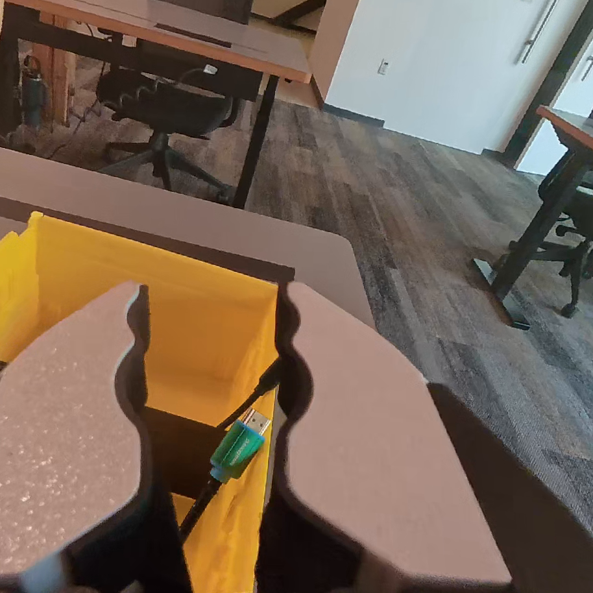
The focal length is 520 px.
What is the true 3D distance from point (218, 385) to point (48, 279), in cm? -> About 17 cm.
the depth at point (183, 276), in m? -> Point (183, 276) sits about 0.42 m away.
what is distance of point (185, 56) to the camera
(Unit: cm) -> Around 174 cm.
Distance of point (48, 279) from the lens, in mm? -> 415 mm or so.
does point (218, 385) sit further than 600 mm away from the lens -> No
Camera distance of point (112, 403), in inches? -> 3 in, roughly.
